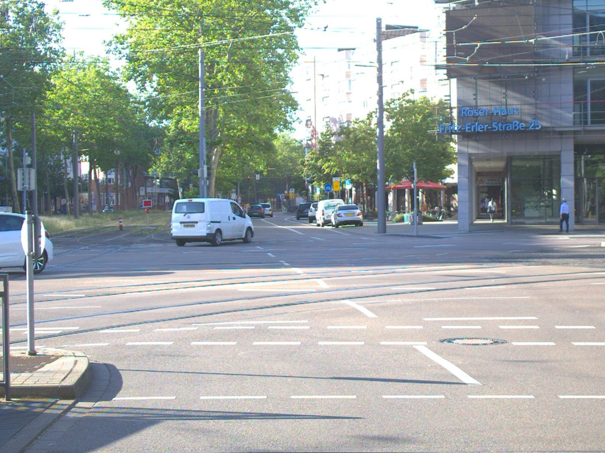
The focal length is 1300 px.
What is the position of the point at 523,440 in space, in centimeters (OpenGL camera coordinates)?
(144, -139, -842)

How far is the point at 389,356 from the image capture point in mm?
13145

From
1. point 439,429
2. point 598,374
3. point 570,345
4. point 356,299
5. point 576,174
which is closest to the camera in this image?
point 439,429

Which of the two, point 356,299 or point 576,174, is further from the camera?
point 576,174

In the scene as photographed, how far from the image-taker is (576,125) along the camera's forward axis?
6191cm

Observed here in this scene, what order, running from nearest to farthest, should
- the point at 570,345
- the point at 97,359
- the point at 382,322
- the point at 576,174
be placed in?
the point at 97,359
the point at 570,345
the point at 382,322
the point at 576,174

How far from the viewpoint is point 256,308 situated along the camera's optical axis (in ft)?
63.9

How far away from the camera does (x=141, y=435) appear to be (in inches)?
340

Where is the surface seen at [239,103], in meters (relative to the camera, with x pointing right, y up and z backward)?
(-3.85, 7.45, -78.82)

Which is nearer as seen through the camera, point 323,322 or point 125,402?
point 125,402

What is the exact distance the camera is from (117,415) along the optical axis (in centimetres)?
951

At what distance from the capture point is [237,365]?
12.4 metres

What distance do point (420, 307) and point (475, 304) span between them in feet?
3.13

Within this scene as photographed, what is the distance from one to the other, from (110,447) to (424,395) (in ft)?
10.2

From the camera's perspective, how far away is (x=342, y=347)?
1405cm

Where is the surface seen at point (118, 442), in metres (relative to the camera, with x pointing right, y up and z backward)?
(-1.19, -1.40, -8.44)

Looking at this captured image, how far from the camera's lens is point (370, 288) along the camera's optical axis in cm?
2356

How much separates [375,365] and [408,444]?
13.5ft

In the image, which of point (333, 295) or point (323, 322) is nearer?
point (323, 322)

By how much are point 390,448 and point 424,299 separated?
12397 millimetres

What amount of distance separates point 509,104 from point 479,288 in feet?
133

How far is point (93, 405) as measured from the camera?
10.1 meters

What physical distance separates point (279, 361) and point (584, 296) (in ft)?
29.2
